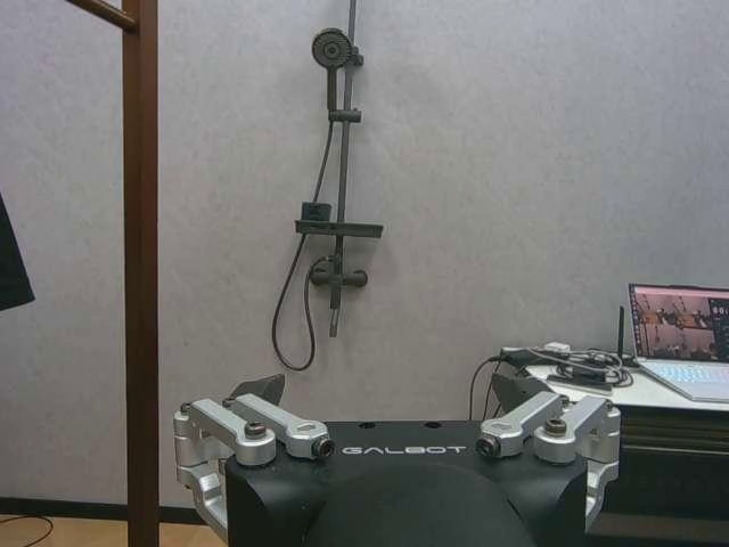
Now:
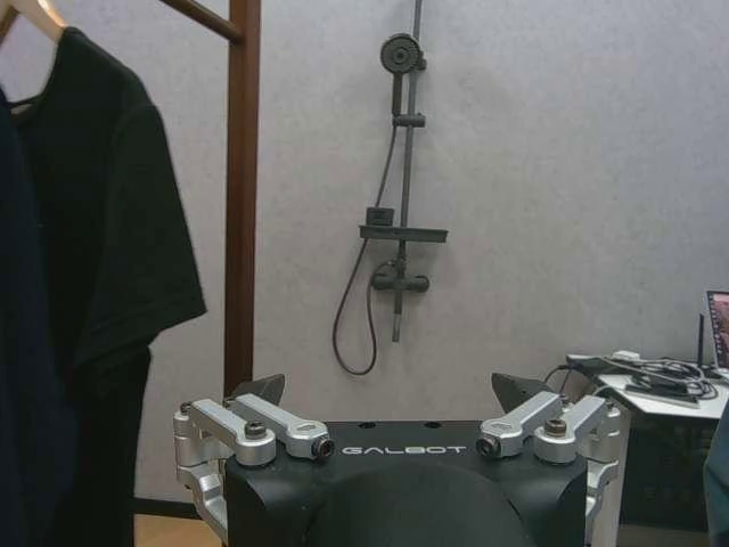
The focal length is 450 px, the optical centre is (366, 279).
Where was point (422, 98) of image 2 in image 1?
[358, 94]
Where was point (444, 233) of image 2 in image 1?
[381, 228]
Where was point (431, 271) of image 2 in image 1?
[369, 266]
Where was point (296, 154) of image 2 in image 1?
[233, 148]
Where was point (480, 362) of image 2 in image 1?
[418, 356]
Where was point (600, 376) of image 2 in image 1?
[527, 367]
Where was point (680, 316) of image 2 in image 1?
[608, 308]
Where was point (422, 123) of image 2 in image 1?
[357, 119]
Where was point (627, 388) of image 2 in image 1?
[549, 377]
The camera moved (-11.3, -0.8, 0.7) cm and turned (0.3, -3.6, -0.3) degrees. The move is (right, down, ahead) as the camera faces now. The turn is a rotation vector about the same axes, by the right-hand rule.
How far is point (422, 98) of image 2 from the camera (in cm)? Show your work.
Match in image 1: (358, 94)
Lens distortion: small
Without the rotation = (358, 94) rotated by (-0.3, 3.6, 0.3) degrees = (387, 97)
Disparity in x = 387 - 422 = -35 px
Pixels from centre = 387 - 366 = 21 px
Depth = (focal length × move right - pixels from centre × move ahead) / disparity = (450 × (-11.3) - 21 × 0.7) / (-35) = (-5085 - 14.7) / (-35) = -5099.7 / (-35) = 145.7 cm
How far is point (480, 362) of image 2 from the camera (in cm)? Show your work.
Match in image 1: (418, 356)
Lens distortion: small
Without the rotation = (418, 356) rotated by (-0.3, 3.6, 0.3) degrees = (447, 360)
Disparity in x = 447 - 480 = -33 px
Pixels from centre = 447 - 366 = 81 px
Depth = (focal length × move right - pixels from centre × move ahead) / disparity = (450 × (-11.3) - 81 × 0.7) / (-33) = (-5085 - 56.7) / (-33) = -5141.7 / (-33) = 155.8 cm
